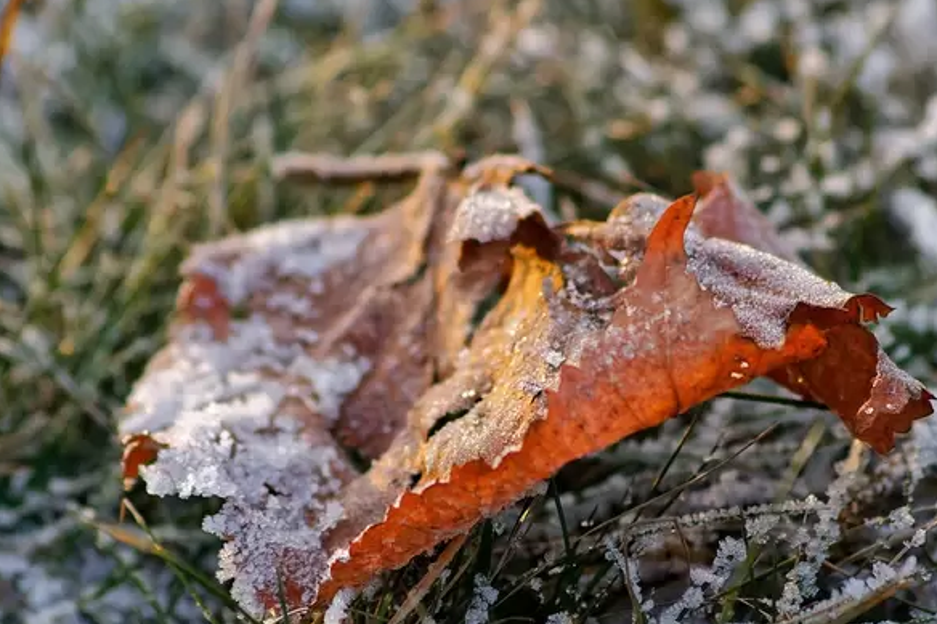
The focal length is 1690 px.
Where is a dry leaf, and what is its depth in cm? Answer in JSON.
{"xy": [448, 401], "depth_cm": 15.5}
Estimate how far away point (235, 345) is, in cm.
17.3
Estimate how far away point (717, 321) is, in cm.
13.7
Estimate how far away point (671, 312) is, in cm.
14.0
